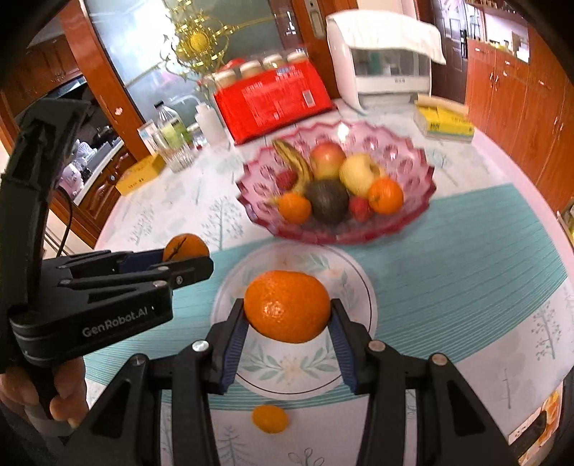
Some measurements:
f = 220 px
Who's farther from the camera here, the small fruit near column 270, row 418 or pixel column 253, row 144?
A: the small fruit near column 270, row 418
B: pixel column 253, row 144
B
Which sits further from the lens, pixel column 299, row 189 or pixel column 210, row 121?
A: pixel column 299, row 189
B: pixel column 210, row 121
B
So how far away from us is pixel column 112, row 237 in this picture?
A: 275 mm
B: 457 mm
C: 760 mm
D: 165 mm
B
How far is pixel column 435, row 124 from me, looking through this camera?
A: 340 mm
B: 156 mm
A
